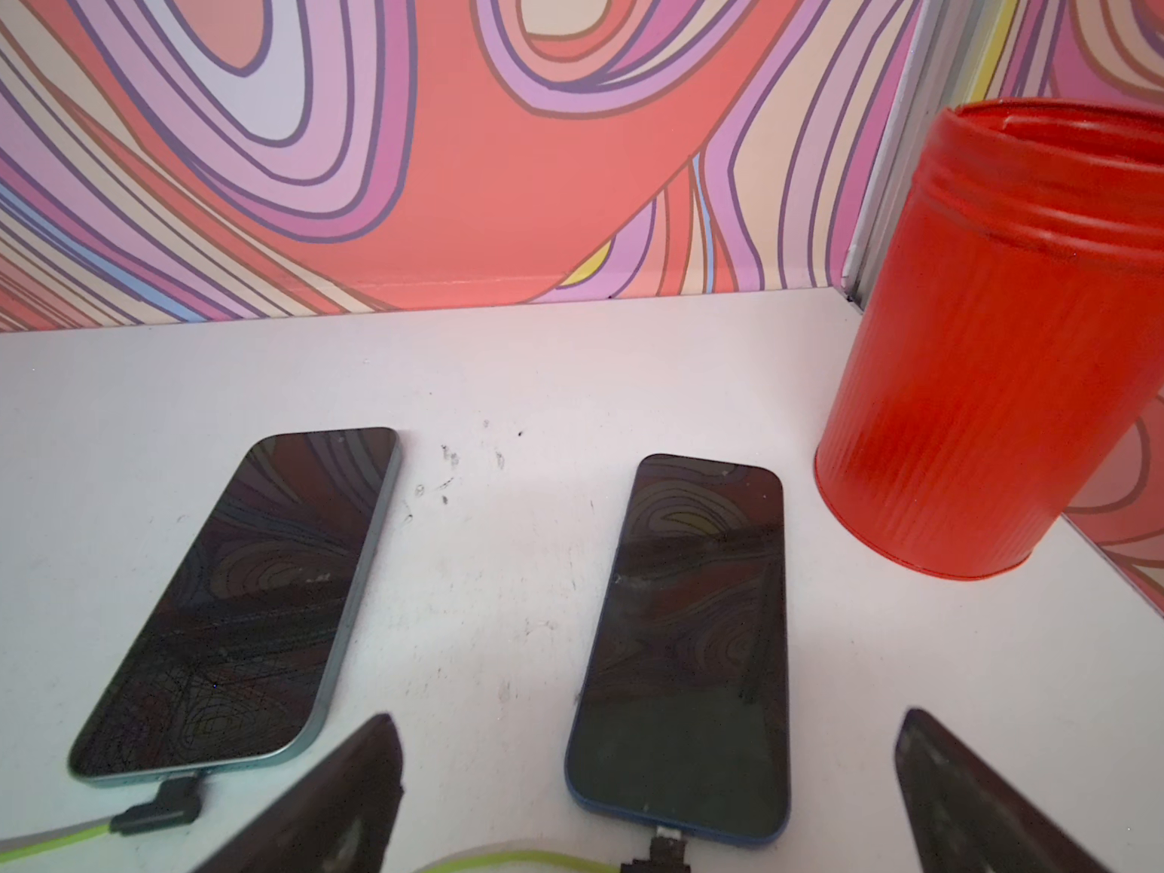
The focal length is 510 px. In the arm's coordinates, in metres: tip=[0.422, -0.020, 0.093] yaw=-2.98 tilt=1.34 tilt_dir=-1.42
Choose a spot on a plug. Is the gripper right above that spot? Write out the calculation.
Plug: pixel (657, 865)
Where the gripper would land: (638, 865)
Gap right in the picture ≈ 0.005 m
Gap up in the picture ≈ 0.000 m
Picture right, in the arm's axes = (cos(yaw), sin(yaw)) = (cos(-2.98), sin(-2.98)) = (-0.987, -0.161)
Picture up, in the arm's axes = (-sin(yaw), cos(yaw)) = (0.161, -0.987)
Move = gap right × picture right + gap up × picture up = 0.005 × (-0.987, -0.161) + 0.000 × (0.161, -0.987) = (-0.005, -0.001) m
New position = tip + move = (0.422, -0.020) + (-0.005, -0.001) = (0.417, -0.021) m
Length of the move = √((-0.005)² + (-0.001)²) = 0.005 m
Lined up (within 0.02 m)? 0.005 < 0.02, so yes
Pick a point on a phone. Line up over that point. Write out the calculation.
Phone: pixel (689, 627)
Where the gripper would land: (638, 865)
Gap right in the picture ≈ 0.017 m
Gap up in the picture ≈ 0.069 m
Picture right, in the arm's axes = (cos(yaw), sin(yaw)) = (cos(-2.98), sin(-2.98)) = (-0.987, -0.161)
Picture up, in the arm's axes = (-sin(yaw), cos(yaw)) = (0.161, -0.987)
Move = gap right × picture right + gap up × picture up = 0.017 × (-0.987, -0.161) + 0.069 × (0.161, -0.987) = (-0.006, -0.071) m
New position = tip + move = (0.422, -0.020) + (-0.006, -0.071) = (0.416, -0.091) m
Length of the move = √((-0.006)² + (-0.071)²) = 0.071 m
Lined up to begin with (within 0.02 m)? 0.071 ≥ 0.02, so no
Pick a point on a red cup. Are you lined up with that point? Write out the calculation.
Red cup: pixel (1051, 352)
Where the gripper would land: (638, 865)
Gap right in the picture ≈ 0.124 m
Gap up in the picture ≈ 0.102 m
Picture right, in the arm's axes = (cos(yaw), sin(yaw)) = (cos(-2.98), sin(-2.98)) = (-0.987, -0.161)
Picture up, in the arm's axes = (-sin(yaw), cos(yaw)) = (0.161, -0.987)
Move = gap right × picture right + gap up × picture up = 0.124 × (-0.987, -0.161) + 0.102 × (0.161, -0.987) = (-0.106, -0.121) m
New position = tip + move = (0.422, -0.020) + (-0.106, -0.121) = (0.316, -0.141) m
Length of the move = √((-0.106)² + (-0.121)²) = 0.161 m
Lined up (within 0.02 m)? 0.161 ≥ 0.02, so no
